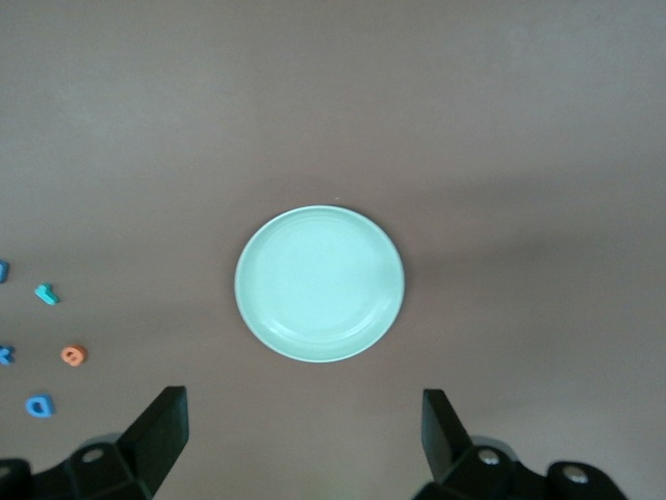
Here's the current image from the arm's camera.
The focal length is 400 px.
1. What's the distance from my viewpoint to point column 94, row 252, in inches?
Measured from the camera, point column 94, row 252 is 19.0 in away.
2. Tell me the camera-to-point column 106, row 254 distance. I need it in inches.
The camera is separated from point column 106, row 254 by 19.1 in.
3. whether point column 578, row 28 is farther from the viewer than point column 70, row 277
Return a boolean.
false
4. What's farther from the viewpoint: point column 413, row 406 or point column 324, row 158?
Out of point column 413, row 406 and point column 324, row 158, the one further from the camera is point column 413, row 406.
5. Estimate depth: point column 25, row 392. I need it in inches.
Along the camera's viewing axis, point column 25, row 392 is 21.1 in out.
